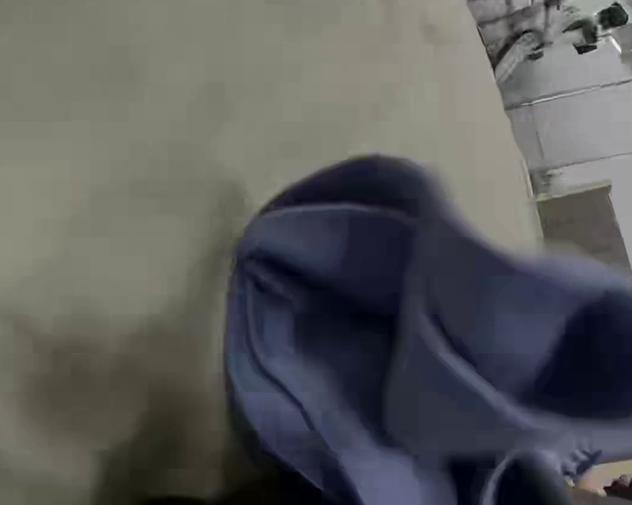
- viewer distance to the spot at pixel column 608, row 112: 2.2 meters
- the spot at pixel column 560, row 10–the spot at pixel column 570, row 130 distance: 1.3 meters
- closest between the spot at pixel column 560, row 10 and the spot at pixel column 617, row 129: the spot at pixel column 560, row 10
